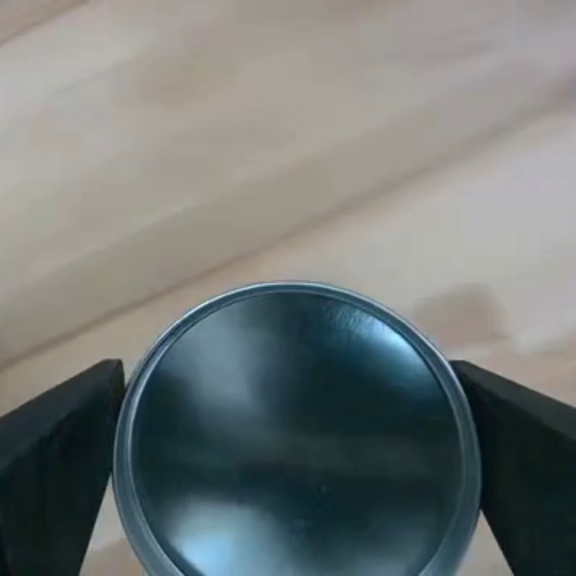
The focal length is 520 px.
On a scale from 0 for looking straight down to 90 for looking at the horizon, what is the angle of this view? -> 6 deg.
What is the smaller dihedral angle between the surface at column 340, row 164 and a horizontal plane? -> 0 deg.
